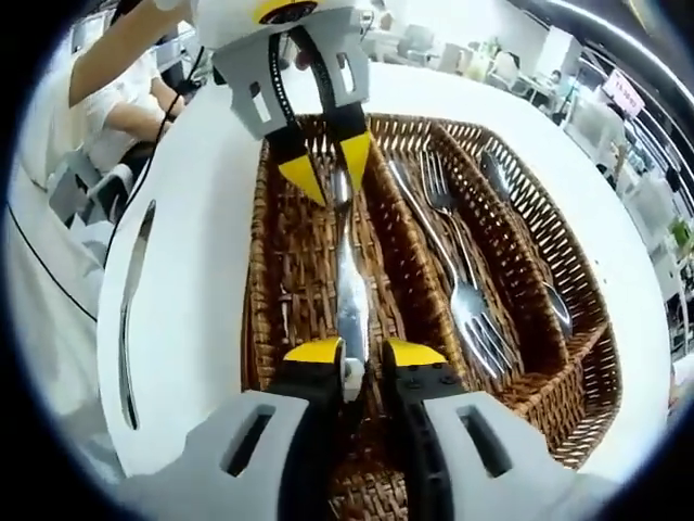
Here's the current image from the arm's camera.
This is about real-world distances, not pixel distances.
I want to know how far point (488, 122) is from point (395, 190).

39 cm

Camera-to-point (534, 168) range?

30 cm

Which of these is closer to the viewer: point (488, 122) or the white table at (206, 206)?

the white table at (206, 206)

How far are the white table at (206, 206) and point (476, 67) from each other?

358 cm

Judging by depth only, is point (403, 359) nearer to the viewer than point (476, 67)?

yes

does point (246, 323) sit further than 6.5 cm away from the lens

yes

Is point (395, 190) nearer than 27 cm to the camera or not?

yes

